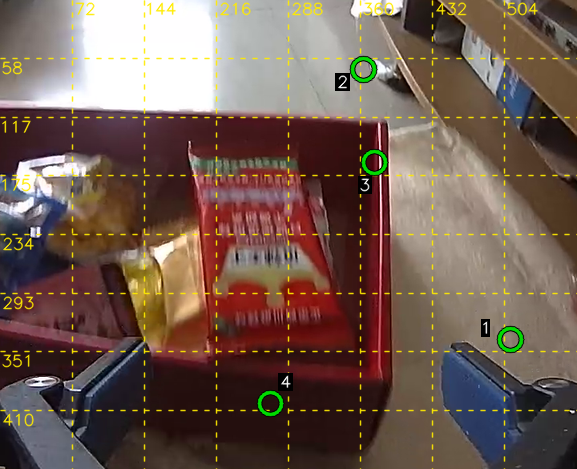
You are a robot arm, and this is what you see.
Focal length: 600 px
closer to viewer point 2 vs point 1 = Point 1.
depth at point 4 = 245 millimetres.
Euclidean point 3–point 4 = 166 millimetres.
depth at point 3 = 351 millimetres.
